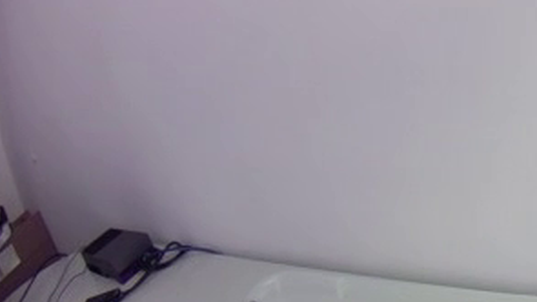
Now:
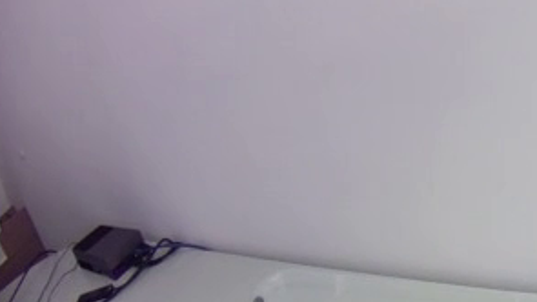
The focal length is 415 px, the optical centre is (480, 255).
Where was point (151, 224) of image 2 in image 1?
[161, 227]
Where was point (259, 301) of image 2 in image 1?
out of view
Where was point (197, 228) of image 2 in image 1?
[207, 231]
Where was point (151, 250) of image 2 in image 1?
[160, 253]
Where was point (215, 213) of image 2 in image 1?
[223, 215]
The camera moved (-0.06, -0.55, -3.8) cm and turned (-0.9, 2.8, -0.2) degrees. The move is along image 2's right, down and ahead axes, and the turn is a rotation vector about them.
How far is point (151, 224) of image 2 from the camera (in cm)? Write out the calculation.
Match in image 1: (161, 227)
Lens distortion: too large to triangulate
Depth ≈ 71.8 cm
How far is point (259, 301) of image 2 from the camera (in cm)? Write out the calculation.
Match in image 1: out of view, so can't triangulate
Depth ≈ 30.6 cm
